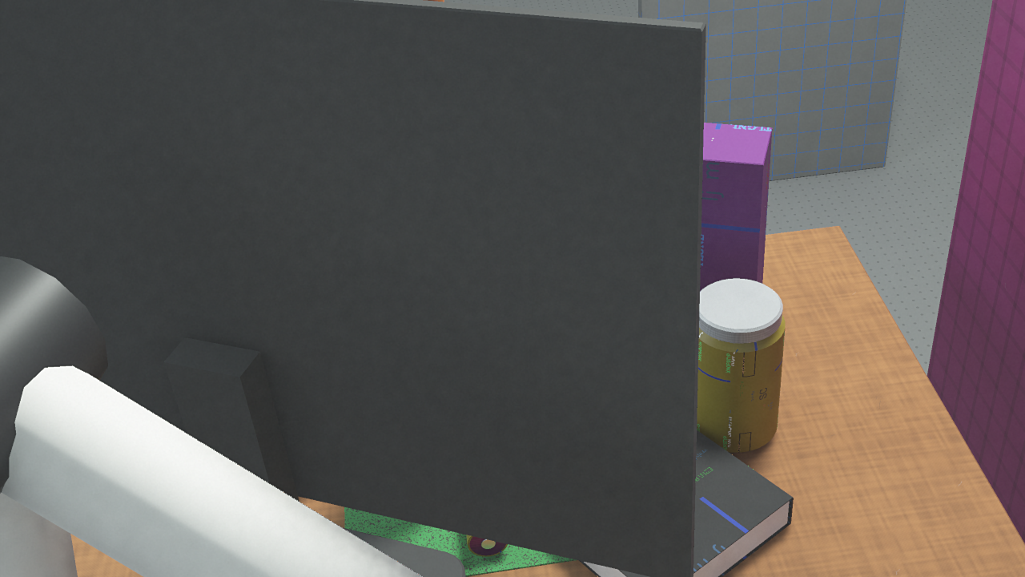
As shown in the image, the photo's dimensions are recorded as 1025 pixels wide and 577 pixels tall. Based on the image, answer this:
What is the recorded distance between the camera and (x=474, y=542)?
0.962 metres

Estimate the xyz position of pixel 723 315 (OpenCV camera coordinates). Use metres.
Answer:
(0.171, 0.022, 0.979)

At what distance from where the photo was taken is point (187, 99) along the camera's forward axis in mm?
655

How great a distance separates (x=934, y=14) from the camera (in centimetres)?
312.4

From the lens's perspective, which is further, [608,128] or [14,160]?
[14,160]

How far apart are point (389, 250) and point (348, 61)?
11.5cm

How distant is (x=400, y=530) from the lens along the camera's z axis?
3.292 ft

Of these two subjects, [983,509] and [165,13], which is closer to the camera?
[165,13]

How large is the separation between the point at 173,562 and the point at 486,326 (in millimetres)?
222

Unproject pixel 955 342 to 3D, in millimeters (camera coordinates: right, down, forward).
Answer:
(501, 61, 1369)

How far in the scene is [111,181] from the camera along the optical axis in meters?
0.714

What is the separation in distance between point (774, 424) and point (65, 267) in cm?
59.2

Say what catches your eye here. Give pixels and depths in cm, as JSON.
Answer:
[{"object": "jar", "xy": [739, 364], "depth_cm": 97.9}]

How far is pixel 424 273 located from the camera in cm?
67.2

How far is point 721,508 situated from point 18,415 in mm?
583

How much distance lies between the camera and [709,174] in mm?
1014

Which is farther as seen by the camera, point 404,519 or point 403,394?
point 404,519

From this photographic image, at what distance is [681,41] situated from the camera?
53.5 cm
